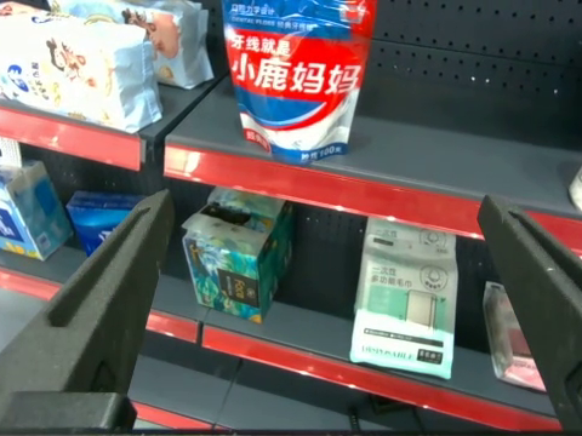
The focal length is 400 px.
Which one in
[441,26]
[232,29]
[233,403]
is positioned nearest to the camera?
[232,29]

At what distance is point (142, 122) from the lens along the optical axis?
477 mm

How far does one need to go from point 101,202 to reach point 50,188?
0.137m

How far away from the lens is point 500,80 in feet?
1.943

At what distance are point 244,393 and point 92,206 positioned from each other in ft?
1.798

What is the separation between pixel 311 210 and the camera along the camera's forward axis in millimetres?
843

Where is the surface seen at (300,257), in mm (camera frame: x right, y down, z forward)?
(20, 84, 848)

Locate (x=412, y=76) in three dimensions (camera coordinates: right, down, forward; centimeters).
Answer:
(18.9, -21.8, 62.1)

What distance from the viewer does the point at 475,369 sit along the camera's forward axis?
0.682 meters

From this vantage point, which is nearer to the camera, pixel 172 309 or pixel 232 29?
pixel 232 29

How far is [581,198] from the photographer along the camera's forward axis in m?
0.405

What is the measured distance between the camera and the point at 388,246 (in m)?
0.735

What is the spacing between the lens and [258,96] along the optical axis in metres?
0.416

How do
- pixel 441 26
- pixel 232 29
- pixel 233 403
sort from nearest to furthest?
pixel 232 29 → pixel 441 26 → pixel 233 403

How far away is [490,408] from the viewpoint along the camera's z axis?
2.106 feet

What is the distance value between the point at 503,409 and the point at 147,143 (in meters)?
0.669

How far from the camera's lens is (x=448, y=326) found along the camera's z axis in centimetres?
66.9

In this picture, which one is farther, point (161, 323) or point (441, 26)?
point (161, 323)

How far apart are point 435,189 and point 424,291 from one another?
1.062ft

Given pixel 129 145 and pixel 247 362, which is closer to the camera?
pixel 129 145

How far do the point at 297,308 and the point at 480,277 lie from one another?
1.269ft

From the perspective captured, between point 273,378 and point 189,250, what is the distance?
48.9cm

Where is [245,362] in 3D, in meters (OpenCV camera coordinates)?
(-0.113, 0.364, 1.003)
